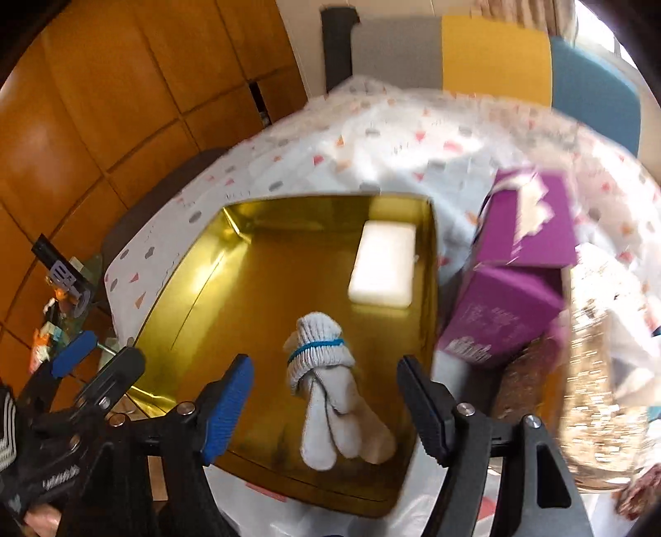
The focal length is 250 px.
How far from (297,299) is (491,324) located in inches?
7.43

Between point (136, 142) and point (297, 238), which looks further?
point (136, 142)

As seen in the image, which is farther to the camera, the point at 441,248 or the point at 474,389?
the point at 441,248

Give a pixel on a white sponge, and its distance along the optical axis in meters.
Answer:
(383,264), 0.236 meters

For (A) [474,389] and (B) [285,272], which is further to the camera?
(B) [285,272]

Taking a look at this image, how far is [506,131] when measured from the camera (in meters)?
0.44

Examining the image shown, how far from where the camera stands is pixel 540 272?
0.09 m

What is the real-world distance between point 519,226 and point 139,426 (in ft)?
0.62

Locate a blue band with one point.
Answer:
(322,343)

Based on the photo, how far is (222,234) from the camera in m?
0.34

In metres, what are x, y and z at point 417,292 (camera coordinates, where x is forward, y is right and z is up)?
(0.233, 0.088, -0.004)

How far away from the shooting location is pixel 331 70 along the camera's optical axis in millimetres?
827

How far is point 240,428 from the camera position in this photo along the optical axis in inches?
7.71

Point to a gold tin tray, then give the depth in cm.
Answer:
[256, 298], 28.1 cm

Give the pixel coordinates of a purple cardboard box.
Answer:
[512,285]

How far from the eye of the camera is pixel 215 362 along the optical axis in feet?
0.80

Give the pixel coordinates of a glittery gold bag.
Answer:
(595,372)

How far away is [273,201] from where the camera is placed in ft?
1.02

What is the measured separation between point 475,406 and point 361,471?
10.5 cm

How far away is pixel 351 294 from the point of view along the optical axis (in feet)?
0.76

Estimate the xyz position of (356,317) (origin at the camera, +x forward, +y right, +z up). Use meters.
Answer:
(0.235, 0.030, -0.028)

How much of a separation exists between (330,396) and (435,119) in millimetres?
544
